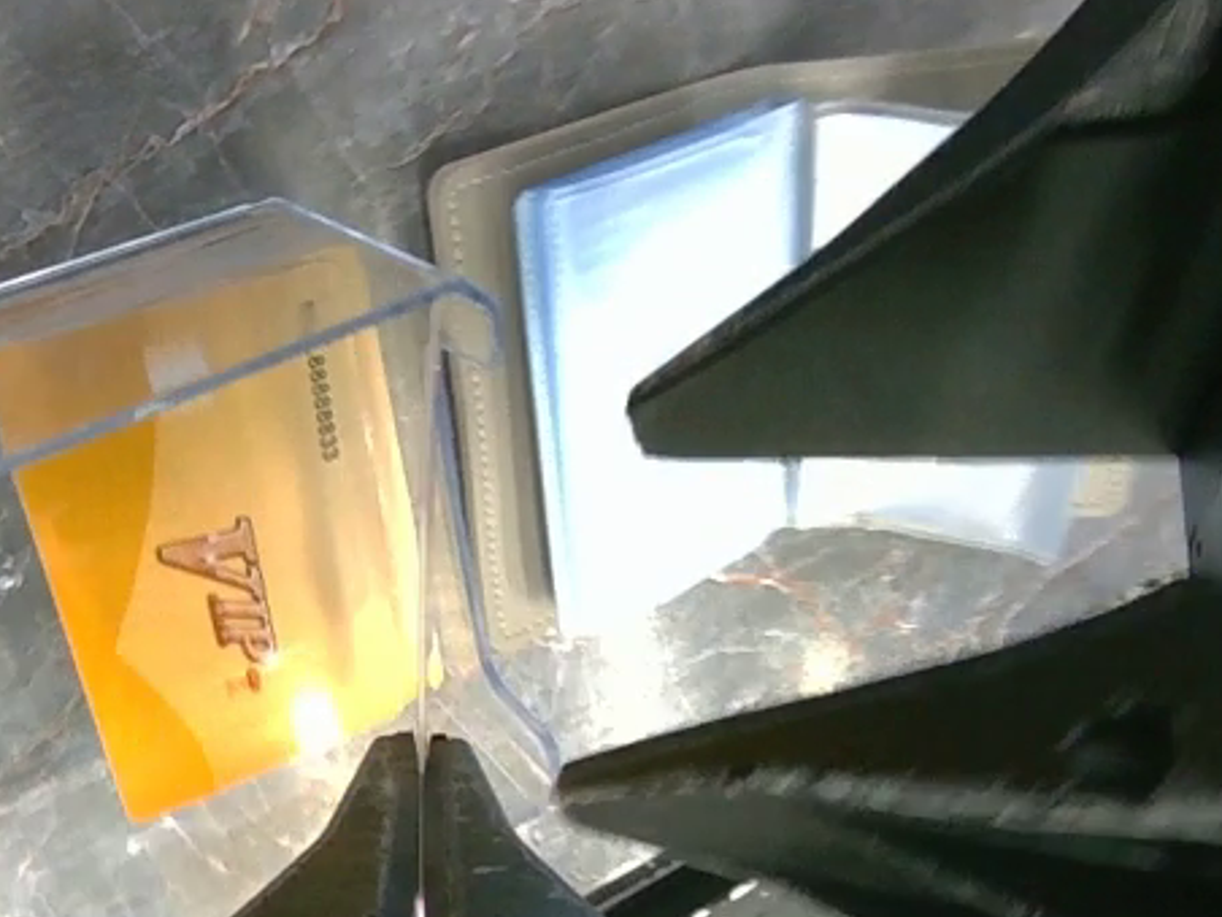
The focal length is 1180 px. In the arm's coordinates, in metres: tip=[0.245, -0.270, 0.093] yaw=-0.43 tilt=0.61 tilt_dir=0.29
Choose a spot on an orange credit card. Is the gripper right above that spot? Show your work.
Orange credit card: at (214, 518)
Where the gripper would land: (263, 585)
Gap right in the image: about -0.008 m
Gap up in the image: about 0.014 m
Image right, in the arm's axes = (cos(yaw), sin(yaw)) = (cos(-0.43), sin(-0.43)) = (0.909, -0.417)
Image up, in the arm's axes = (-sin(yaw), cos(yaw)) = (0.417, 0.909)
Move = gap right * image right + gap up * image up = -0.008 * (0.909, -0.417) + 0.014 * (0.417, 0.909) = (-0.001, 0.016) m
Goal = tip + move = (0.245, -0.270) + (-0.001, 0.016) = (0.244, -0.254) m
Length of the move = sqrt((-0.001)^2 + 0.016^2) = 0.016 m
Lined up (within 0.02 m)? 0.016 < 0.02, so yes
